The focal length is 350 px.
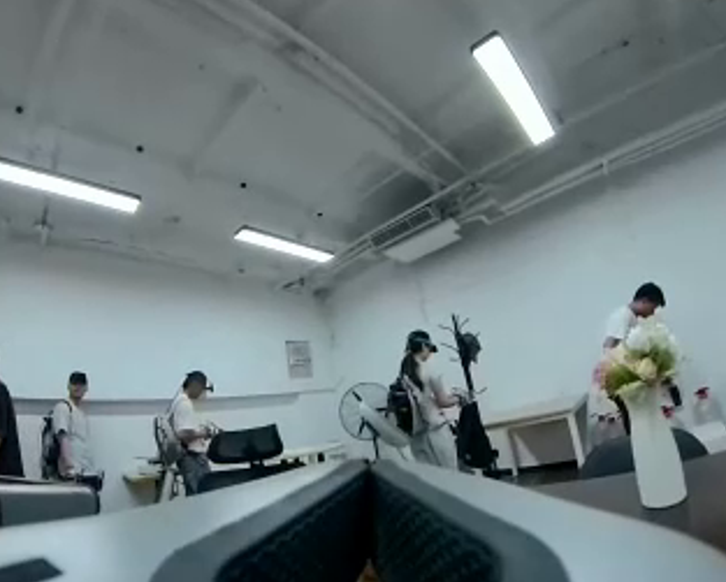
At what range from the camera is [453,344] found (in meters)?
3.987

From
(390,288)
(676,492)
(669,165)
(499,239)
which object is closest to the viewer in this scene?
(676,492)

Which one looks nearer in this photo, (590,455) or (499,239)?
(590,455)

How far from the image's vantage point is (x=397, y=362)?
446.4cm

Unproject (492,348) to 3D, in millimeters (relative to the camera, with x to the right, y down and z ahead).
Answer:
(1421, 642, 3670)

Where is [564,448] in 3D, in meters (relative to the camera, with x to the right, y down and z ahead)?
(1.975, 1.568, 2.993)

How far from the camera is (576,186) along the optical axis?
10.763ft

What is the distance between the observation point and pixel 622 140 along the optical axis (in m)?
2.873

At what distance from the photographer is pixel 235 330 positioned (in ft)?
13.701

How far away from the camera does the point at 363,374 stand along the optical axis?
15.816ft

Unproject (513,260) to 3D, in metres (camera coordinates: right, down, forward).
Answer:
(1.665, -0.331, 3.664)

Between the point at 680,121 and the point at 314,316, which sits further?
the point at 314,316

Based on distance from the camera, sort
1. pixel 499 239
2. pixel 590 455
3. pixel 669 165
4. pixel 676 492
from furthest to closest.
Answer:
pixel 499 239
pixel 669 165
pixel 590 455
pixel 676 492

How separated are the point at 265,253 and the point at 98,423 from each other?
2.681m

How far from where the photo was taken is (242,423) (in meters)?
3.851

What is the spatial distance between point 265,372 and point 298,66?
343.0 cm

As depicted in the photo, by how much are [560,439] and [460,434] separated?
1331 mm

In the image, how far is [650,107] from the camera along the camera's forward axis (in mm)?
2664

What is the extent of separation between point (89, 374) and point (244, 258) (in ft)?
7.245

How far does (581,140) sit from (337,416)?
183.81 inches

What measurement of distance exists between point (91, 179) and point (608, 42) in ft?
16.162

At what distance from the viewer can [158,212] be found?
10.918 ft

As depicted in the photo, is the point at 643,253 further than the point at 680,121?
Yes
